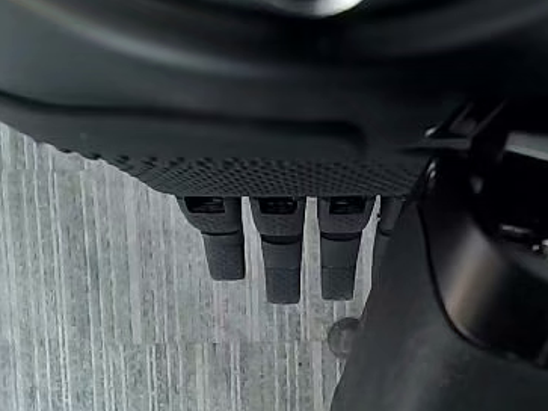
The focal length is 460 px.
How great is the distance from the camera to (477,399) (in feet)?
0.186

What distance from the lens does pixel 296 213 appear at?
148mm

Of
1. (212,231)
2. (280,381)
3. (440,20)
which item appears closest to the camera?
(440,20)

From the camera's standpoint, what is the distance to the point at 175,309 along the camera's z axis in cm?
58.0

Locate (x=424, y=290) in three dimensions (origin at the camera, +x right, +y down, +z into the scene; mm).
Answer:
(21, 11, 60)

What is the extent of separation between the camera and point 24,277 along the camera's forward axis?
2.011ft

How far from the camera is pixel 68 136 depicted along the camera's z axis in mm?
69

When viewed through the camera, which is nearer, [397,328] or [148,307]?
[397,328]

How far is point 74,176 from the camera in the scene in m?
0.616

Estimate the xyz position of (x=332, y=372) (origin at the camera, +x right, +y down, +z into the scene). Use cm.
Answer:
(7.3, 20.8, 54.4)

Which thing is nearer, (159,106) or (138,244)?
(159,106)

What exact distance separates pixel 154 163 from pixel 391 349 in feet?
0.161

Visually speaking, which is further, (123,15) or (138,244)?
(138,244)

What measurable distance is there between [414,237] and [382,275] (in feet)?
0.033

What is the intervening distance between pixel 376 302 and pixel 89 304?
1.941 ft

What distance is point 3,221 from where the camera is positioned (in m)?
0.625

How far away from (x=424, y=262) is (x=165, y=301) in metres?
0.557

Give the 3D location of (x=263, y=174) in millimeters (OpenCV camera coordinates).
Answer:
(-2, -5, 81)

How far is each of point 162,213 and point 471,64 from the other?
22.23 inches

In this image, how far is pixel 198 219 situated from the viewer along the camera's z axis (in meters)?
0.143

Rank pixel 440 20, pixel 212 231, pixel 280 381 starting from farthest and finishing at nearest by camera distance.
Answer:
pixel 280 381, pixel 212 231, pixel 440 20

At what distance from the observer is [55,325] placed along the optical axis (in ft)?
1.970
